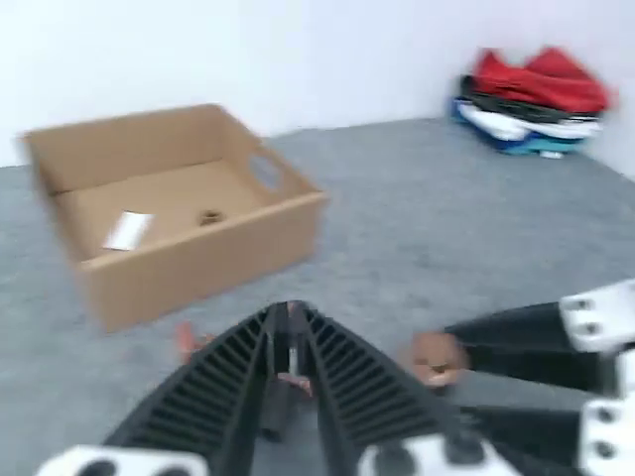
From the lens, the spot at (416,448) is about 7.6 centimetres away.
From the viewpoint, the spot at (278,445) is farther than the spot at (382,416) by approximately 18.8 centimetres.
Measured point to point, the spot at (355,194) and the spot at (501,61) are 36.3 centimetres apart.
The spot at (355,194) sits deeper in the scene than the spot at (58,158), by 10.0 centimetres.
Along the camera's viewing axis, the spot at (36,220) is 39.6 centimetres out.
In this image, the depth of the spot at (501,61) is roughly 67.5 centimetres.
